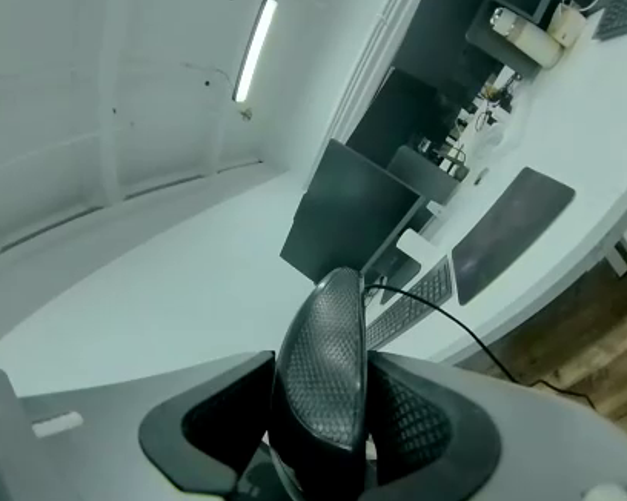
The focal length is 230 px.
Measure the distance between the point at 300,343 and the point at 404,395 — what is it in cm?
4.8

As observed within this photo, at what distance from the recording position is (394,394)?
0.261ft

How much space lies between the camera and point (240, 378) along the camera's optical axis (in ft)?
0.256

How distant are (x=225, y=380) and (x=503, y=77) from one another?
112.0 centimetres

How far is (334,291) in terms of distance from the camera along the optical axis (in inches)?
4.36

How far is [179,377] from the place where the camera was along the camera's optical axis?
71 millimetres

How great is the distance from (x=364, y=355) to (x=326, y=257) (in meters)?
0.819

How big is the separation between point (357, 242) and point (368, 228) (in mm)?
72

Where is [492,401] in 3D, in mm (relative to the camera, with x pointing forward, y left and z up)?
(54, -55, -48)

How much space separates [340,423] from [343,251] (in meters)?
0.774

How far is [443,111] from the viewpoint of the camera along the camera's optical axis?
804mm

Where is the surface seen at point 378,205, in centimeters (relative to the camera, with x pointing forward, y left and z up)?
(67.1, -19.6, 13.6)

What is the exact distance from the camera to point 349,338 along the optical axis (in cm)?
9.8

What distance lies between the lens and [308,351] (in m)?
0.097

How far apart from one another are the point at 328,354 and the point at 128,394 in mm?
76

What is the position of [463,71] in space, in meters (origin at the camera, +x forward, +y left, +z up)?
(0.659, -0.580, 0.690)

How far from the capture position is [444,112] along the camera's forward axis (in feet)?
2.631

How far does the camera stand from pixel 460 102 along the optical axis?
2.474 feet
